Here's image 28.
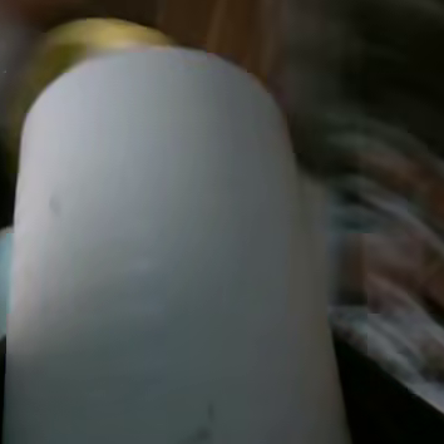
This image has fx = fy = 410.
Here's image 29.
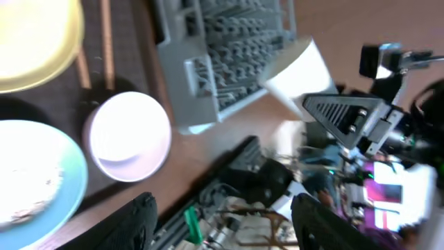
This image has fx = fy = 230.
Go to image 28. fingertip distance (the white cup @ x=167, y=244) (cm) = 3.7
